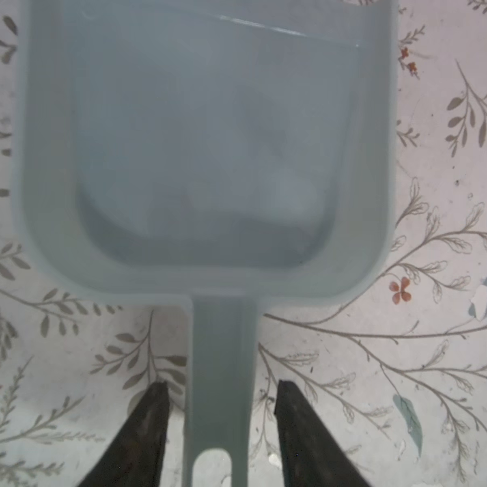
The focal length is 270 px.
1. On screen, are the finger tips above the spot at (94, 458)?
Yes.
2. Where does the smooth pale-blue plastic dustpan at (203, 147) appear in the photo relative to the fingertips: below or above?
In the photo, the smooth pale-blue plastic dustpan at (203, 147) is above the fingertips.
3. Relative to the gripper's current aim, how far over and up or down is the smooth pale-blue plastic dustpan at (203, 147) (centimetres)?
About 0.6 cm to the left and 7.1 cm up.
